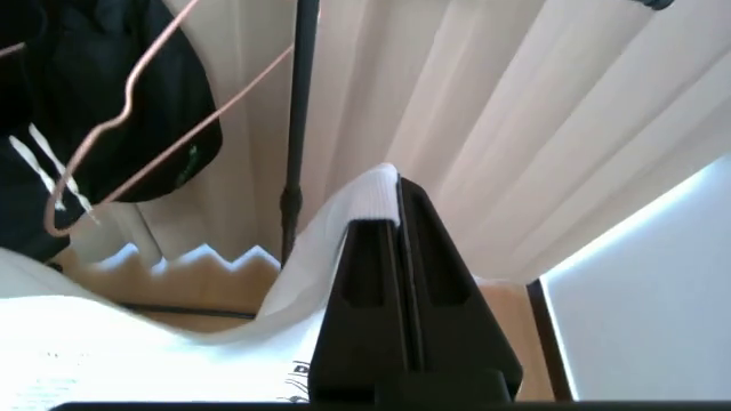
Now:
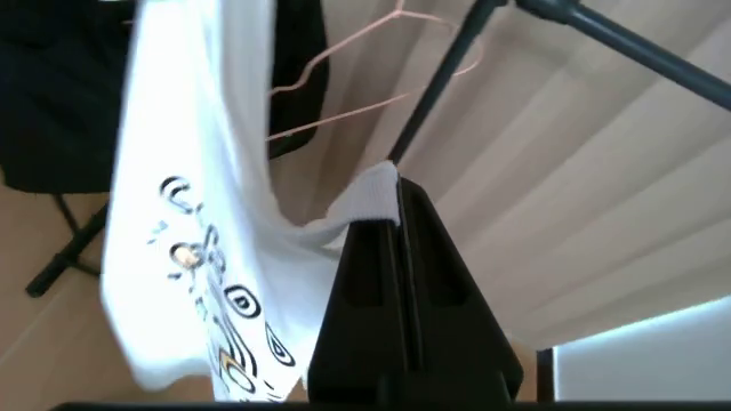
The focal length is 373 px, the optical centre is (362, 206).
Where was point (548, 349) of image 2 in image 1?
[536, 281]
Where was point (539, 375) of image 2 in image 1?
[534, 310]
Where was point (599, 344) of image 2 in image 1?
[582, 260]
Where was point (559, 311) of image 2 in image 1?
[536, 240]
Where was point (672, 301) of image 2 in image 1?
[636, 200]
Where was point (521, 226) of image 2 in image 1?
[473, 171]
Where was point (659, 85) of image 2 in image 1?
out of view
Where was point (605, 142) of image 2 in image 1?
[526, 61]
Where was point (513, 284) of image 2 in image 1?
[485, 229]
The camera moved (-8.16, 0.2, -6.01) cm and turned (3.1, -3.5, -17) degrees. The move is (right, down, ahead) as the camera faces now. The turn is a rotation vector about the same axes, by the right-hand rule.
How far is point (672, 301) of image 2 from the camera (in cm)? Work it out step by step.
Match in image 1: (636, 200)
Lens distortion: small
Without the rotation = (636, 200) rotated by (-3.1, 3.5, 17) degrees = (660, 308)
Parallax in x = 660 - 672 = -12 px
Pixels from centre = 660 - 362 = 298 px
Depth = (focal length * move right - pixels from centre * move ahead) / parallax = (373 * (-8.16) - 298 * (-6.01)) / (-12) = (-3043.68 - (-1790.98)) / (-12) = -1252.7 / (-12) = 104.4 cm
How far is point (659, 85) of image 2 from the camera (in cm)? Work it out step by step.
Match in image 1: out of view, so can't triangulate
Estimated depth ≈ 64.4 cm
